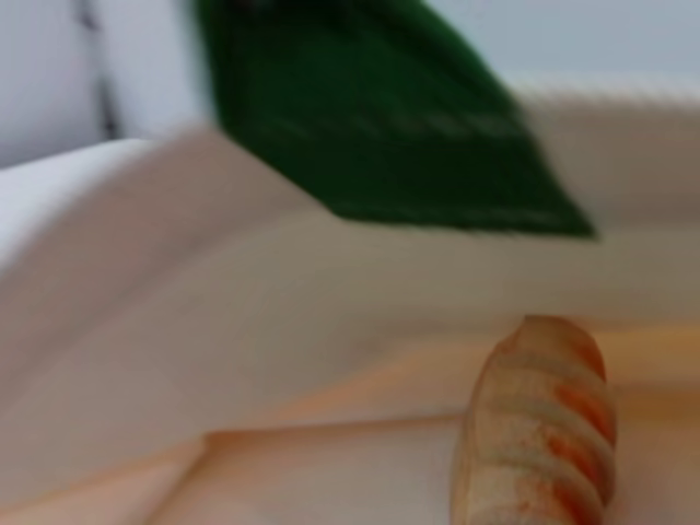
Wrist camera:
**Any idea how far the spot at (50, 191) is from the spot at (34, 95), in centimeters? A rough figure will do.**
About 13 centimeters.

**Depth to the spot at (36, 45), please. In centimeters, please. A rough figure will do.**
About 61 centimeters.

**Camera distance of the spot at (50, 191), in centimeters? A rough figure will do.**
About 55 centimeters.

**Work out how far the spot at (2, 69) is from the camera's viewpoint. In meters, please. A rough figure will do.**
About 0.59 meters.

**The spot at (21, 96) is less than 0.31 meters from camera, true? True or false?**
False.

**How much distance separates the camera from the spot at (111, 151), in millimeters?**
About 616 millimeters.

